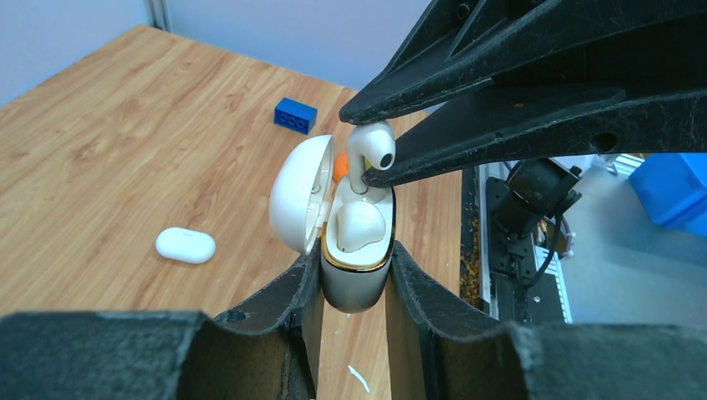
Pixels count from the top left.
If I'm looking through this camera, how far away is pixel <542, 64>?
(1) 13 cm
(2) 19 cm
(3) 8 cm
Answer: 1
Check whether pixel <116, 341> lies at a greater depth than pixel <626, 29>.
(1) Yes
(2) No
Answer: 2
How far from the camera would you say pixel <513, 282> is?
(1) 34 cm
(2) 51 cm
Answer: 2
